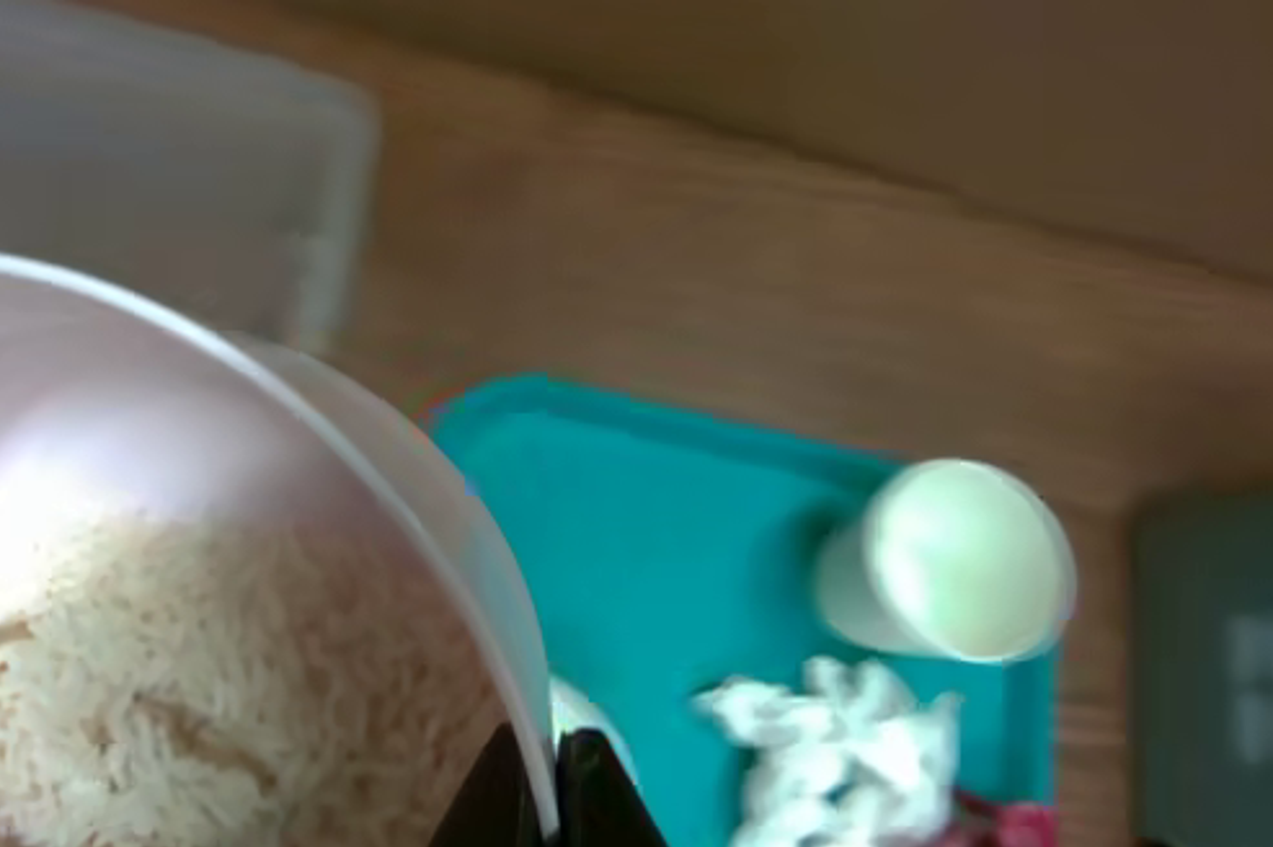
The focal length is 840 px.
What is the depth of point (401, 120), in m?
0.440
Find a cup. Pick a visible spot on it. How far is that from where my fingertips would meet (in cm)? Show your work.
Where the fingertips would meet: pixel (542, 763), depth ≈ 9.5 cm
Cup: pixel (946, 577), depth ≈ 31.7 cm
Forward = object depth - fingertip depth = 31.7 - 9.5 = 22.2 cm
Right of the fingertips ≈ 15.1 cm
Down from the fingertips ≈ 0.8 cm
Total distance = sqrt(forward^2 + right^2 + down^2) = sqrt(22.2^2 + 15.1^2 + 0.8^2) = 26.9 cm
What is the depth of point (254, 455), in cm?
12.8
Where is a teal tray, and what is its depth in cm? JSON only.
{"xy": [670, 507], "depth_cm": 39.7}
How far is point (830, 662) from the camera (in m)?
0.371
